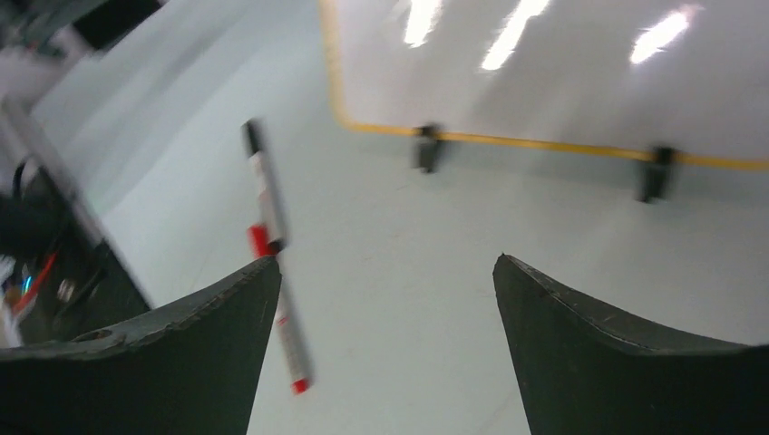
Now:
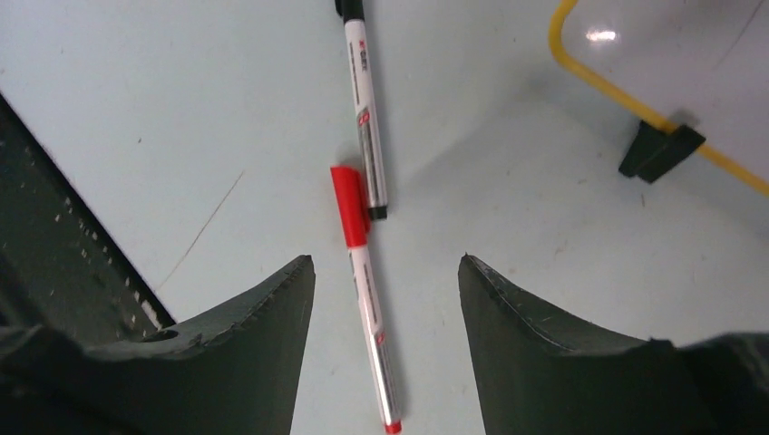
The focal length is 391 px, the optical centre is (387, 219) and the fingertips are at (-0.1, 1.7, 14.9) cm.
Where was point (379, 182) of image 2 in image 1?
[274, 227]
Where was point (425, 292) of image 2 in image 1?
[316, 287]
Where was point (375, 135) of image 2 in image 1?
[270, 203]
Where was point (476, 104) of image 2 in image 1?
[326, 168]
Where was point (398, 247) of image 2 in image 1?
[295, 264]
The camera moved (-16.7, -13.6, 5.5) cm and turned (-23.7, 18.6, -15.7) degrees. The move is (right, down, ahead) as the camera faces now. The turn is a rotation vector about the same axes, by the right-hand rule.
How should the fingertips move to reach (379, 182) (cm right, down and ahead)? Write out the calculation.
Match in image 1: (274, 227)
Lens distortion: small
Corrected for the turn = (274, 227) rotated by (23.7, -18.6, 15.7) degrees = (122, -21)
Shift in x = 122 - 379 = -257 px
Pixels from centre = 122 - 387 = -265 px
Depth = (focal length · move right - pixels from centre · move ahead) / shift = (391 · (-16.7) - (-265) · 5.5) / (-257) = (-6529.7 - (-1457.5)) / (-257) = -5072.2 / (-257) = 19.7 cm
Right of the camera = (x - centre x) · depth / focal length = (379 - 387) · 19.7 / 391 = -0.4 cm
Down from the camera = (y - centre y) · depth / focal length = (182 - 219) · 19.7 / 391 = -1.9 cm
Offset = (right, down, depth) - fingertips = (-0.4, -1.9, 19.7) - (-0.1, 1.7, 14.9) = (-0.3, -3.6, 4.8) cm
Would closing now pinch that exact spot? no
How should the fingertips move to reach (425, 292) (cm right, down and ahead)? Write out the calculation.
Match in image 1: (316, 287)
Lens distortion: small
Corrected for the turn = (316, 287) rotated by (23.7, -18.6, 15.7) degrees = (172, 76)
Shift in x = 172 - 425 = -253 px
Pixels from centre = 172 - 387 = -215 px
Depth = (focal length · move right - pixels from centre · move ahead) / shift = (391 · (-16.7) - (-215) · 5.5) / (-253) = (-6529.7 - (-1182.5)) / (-253) = -5347.2 / (-253) = 21.1 cm
Right of the camera = (x - centre x) · depth / focal length = (425 - 387) · 21.1 / 391 = 2.1 cm
Down from the camera = (y - centre y) · depth / focal length = (292 - 219) · 21.1 / 391 = 3.9 cm
Offset = (right, down, depth) - fingertips = (2.1, 3.9, 21.1) - (-0.1, 1.7, 14.9) = (2.2, 2.2, 6.2) cm
Would closing now pinch that exact spot? no
